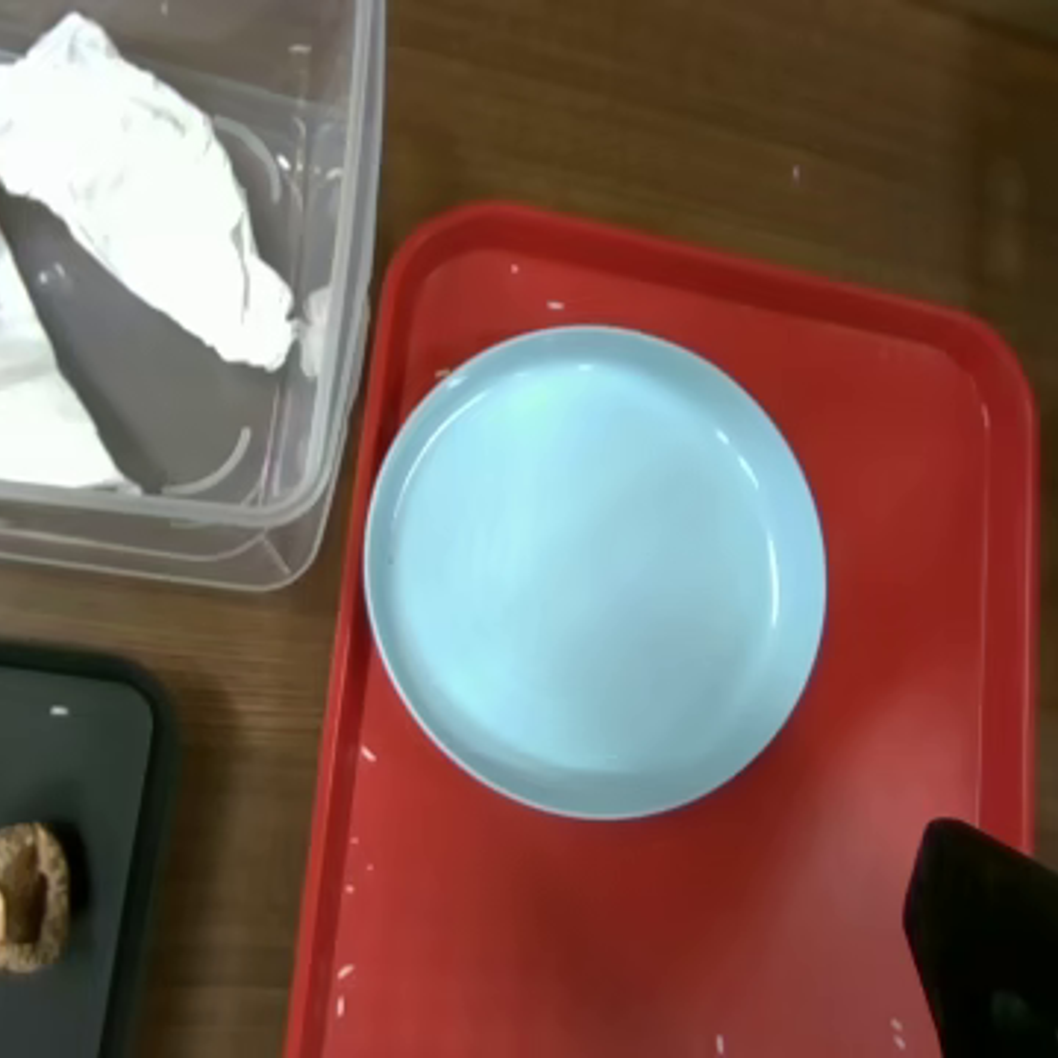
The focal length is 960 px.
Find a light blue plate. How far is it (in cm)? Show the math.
Position in the image: (592, 559)
Opposite edges: (423, 401), (766, 744)
Apparent size = √((766 − 423)² + (744 − 401)²) = 485 px
Real size ≈ 18.7 cm
Depth = focal length × real size / apparent size = 960 × 18.7 / 485 = 37.0 cm
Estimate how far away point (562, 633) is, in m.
0.368
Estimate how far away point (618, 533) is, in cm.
37.8
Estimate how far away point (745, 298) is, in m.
0.408
